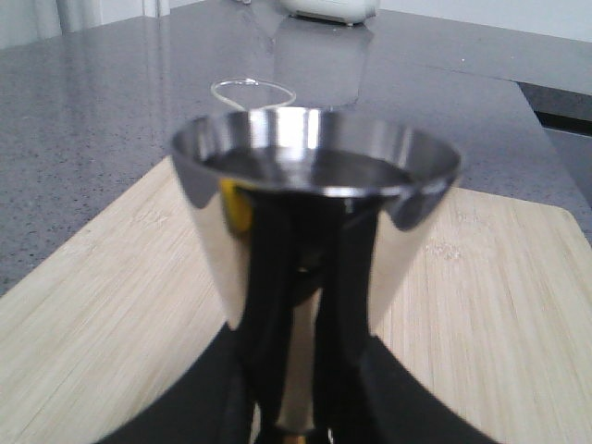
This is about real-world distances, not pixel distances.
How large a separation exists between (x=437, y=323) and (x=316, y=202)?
17.3 centimetres

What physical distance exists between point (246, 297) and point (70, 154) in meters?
0.321

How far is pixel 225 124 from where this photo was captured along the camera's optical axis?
0.348ft

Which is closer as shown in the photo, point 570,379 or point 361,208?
point 361,208

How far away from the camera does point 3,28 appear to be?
21.59 inches

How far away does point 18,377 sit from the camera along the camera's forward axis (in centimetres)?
16.3

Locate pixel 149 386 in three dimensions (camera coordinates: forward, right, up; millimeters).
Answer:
(166, -53, -66)

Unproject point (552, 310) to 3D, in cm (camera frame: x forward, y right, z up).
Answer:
(22.5, 12.5, -5.2)

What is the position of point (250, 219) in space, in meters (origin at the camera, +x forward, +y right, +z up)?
(0.062, -0.006, -0.002)

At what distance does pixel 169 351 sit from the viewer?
0.181 meters

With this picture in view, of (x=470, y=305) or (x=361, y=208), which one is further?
(x=470, y=305)

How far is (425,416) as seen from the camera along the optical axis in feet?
0.214

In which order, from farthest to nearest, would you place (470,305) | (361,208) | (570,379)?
1. (470,305)
2. (570,379)
3. (361,208)

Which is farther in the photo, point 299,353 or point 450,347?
point 450,347

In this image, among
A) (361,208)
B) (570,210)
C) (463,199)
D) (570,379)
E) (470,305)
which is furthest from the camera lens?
(570,210)

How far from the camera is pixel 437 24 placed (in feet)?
3.650

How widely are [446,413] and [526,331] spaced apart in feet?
0.557

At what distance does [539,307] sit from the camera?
0.226 meters

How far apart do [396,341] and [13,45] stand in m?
0.594

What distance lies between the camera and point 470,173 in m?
0.400

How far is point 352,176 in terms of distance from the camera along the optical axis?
0.365 feet

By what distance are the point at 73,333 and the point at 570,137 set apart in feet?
2.538

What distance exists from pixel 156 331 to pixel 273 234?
146 millimetres
